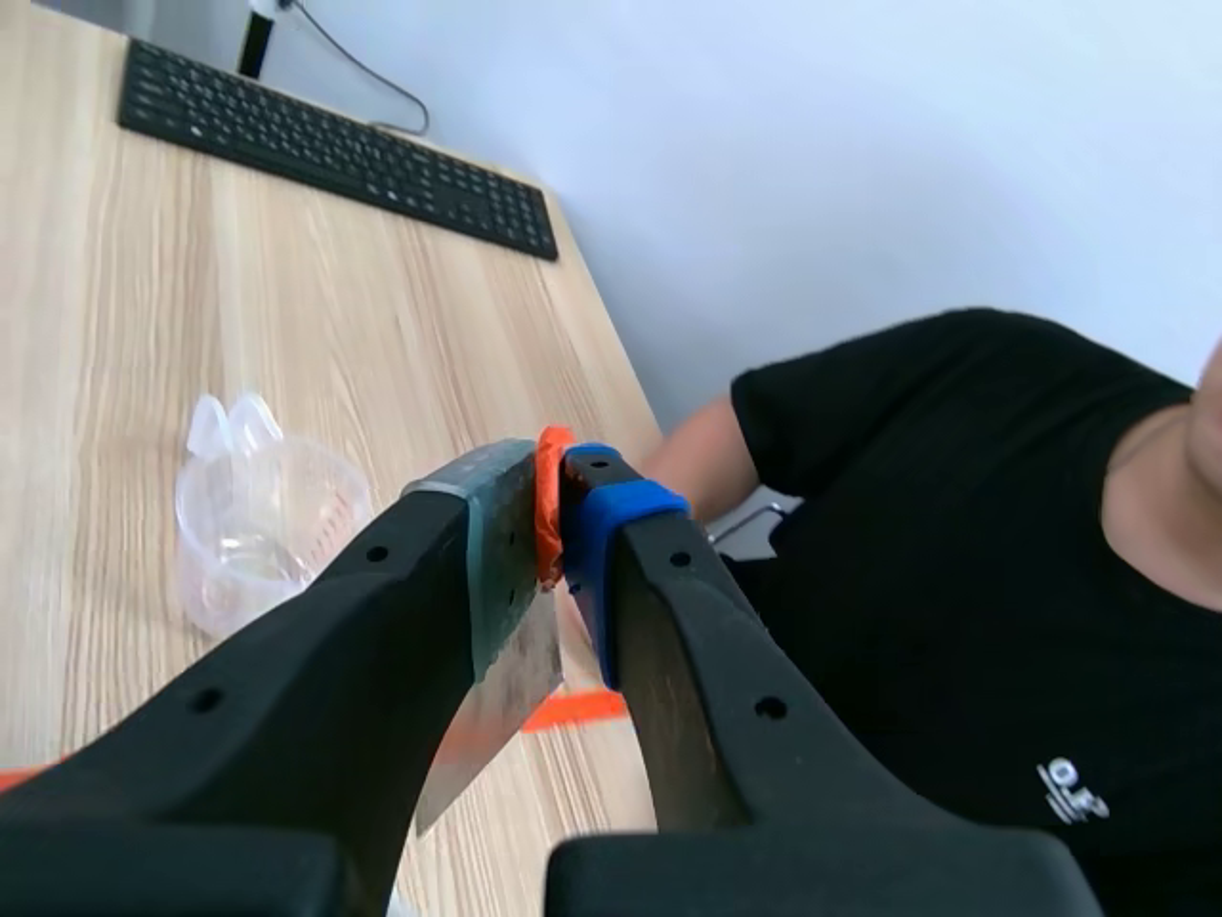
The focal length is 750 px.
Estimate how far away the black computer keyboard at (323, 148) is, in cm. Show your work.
Actual span ≈ 40.8 cm
Endpoints: (125, 82), (549, 223)
Apparent span = sqrt((549 - 125)^2 + (223 - 82)^2) = 447 px
Depth = focal length * actual span / apparent span = 750 * 40.8 / 447 = 68.5 cm
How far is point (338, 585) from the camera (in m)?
0.08
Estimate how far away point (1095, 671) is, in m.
0.47
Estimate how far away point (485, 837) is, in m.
0.41
